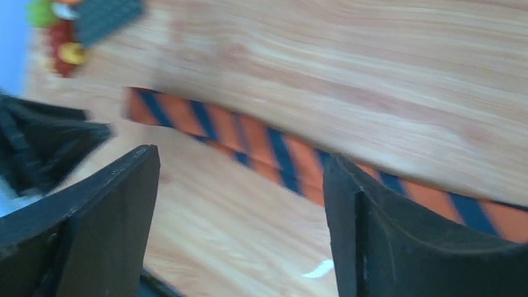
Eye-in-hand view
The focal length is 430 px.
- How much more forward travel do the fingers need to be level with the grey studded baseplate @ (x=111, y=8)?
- About 35 cm.
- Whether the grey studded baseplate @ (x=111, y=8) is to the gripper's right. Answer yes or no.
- No.
